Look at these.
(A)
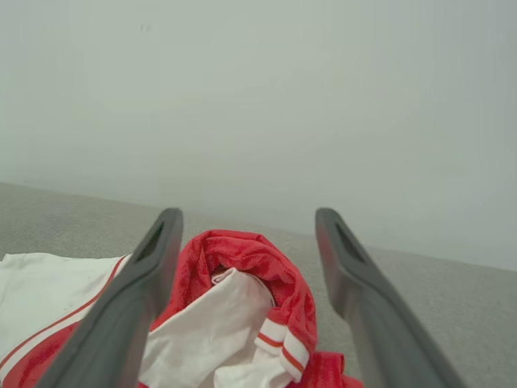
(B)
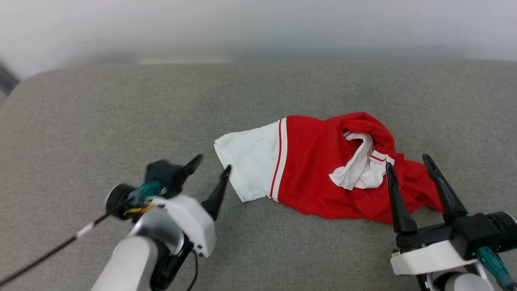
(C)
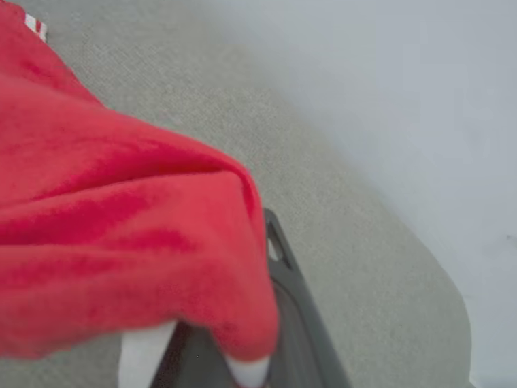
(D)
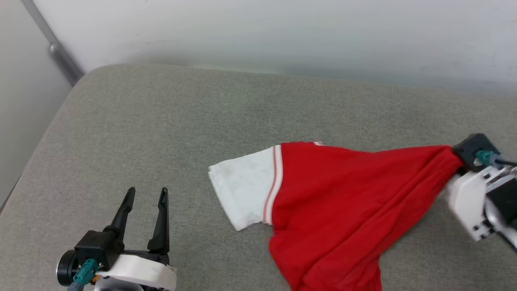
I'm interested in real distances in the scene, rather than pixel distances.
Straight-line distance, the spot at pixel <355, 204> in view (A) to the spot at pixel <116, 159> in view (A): 48.6 centimetres.
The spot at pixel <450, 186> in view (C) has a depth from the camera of 54.2 centimetres.
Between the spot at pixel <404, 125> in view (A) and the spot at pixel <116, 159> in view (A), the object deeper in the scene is the spot at pixel <116, 159> in view (A).
